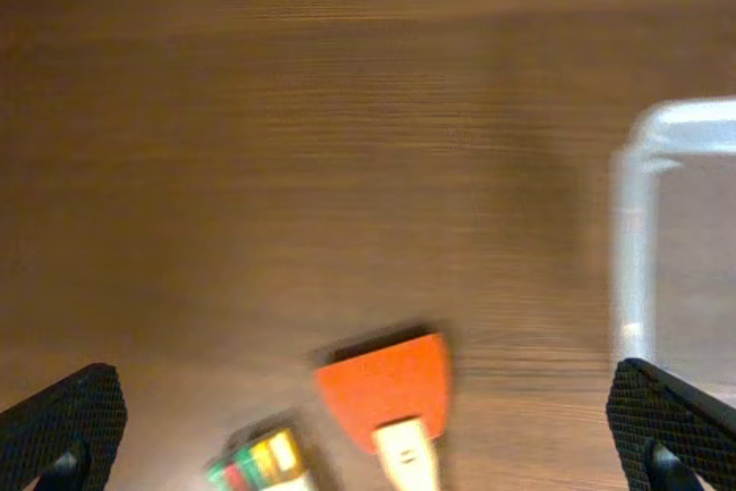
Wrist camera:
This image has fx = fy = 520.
Prompt: The wooden handle seen at (405, 449), left of the hand or right of it?
Response: right

Prompt: Figure out whether the orange scraper lies left or right of the hand.
Response: right

Prompt: Suppose you drive the end effector forward by 10cm. Would you still come up short of the wooden handle seen at (405, 449)? Return a boolean.
Response: true

